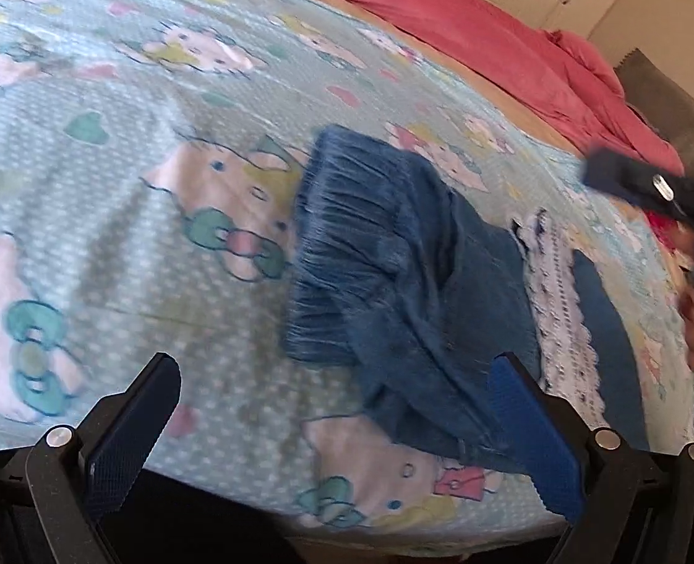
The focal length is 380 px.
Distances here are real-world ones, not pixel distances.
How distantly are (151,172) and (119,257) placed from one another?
0.052 metres

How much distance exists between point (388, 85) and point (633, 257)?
527 mm

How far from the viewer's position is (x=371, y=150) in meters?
0.169

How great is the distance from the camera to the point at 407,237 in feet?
0.520

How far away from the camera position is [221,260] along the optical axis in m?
0.163

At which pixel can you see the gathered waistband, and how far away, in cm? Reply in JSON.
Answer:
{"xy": [339, 242], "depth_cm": 14.2}

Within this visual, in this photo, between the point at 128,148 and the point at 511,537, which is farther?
the point at 511,537

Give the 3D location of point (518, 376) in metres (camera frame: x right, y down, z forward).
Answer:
(0.046, 0.026, 0.093)

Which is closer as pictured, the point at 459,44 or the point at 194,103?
the point at 194,103

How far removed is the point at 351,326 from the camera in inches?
5.95

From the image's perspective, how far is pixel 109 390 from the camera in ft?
0.392

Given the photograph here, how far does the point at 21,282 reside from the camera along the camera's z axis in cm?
11.3

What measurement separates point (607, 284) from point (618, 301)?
0.087 feet

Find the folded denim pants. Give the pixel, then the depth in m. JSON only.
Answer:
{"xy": [413, 293], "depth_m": 0.149}

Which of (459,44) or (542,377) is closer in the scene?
(542,377)

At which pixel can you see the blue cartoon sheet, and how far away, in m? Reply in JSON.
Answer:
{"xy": [84, 137], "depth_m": 0.155}

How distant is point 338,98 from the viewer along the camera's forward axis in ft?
1.022

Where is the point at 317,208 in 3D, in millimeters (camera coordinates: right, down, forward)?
(-11, -28, 146)

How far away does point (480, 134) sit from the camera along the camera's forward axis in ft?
1.466

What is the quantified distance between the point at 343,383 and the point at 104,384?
10.2cm
